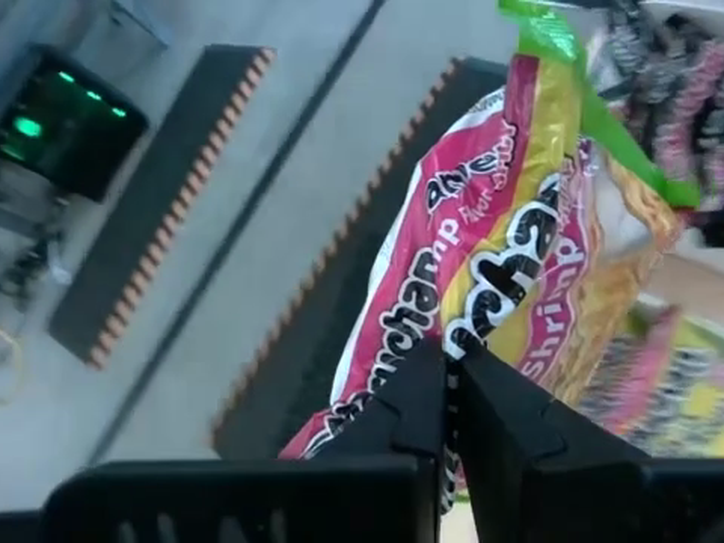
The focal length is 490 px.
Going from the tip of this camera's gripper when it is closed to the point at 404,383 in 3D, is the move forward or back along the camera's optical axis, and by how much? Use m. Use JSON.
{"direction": "back", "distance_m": 0.028}

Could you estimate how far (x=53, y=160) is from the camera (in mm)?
2147

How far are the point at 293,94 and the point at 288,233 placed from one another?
63.1 cm

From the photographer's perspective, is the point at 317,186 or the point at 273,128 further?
the point at 273,128

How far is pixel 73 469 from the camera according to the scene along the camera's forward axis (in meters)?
1.835

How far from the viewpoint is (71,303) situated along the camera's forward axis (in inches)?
87.41

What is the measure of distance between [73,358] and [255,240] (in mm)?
969

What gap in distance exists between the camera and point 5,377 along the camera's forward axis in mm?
2278

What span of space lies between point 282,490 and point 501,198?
0.081 metres

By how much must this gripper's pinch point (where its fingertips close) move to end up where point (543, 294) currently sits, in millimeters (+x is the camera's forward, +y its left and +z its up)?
(0, -22, 15)

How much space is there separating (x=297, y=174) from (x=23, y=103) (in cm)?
115.7

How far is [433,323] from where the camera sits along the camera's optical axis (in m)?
0.104

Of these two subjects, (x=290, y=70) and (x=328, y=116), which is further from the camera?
(x=290, y=70)

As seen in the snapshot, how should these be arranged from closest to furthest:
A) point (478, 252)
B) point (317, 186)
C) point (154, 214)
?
point (478, 252), point (317, 186), point (154, 214)

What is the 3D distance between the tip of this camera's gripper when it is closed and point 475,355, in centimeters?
1.6

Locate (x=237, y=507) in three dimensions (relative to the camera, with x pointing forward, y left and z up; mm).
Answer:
(37, 9, -17)

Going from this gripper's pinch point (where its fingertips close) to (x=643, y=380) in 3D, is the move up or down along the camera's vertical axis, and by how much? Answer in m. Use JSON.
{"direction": "down", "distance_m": 0.034}

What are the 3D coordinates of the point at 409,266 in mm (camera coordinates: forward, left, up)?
(110, -11, 1)

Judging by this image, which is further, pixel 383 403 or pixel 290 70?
pixel 290 70

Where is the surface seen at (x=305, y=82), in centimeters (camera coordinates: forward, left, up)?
(196.0, 22.0, 74.9)

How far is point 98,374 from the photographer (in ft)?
6.401

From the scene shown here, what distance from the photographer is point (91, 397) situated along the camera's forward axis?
1922 mm

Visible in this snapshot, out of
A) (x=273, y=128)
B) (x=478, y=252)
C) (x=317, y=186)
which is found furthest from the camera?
(x=273, y=128)

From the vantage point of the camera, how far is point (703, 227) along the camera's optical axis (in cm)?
23.4

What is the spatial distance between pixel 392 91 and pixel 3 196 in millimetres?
1764

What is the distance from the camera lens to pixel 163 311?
188.9 centimetres

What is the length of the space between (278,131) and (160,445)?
120.2 centimetres
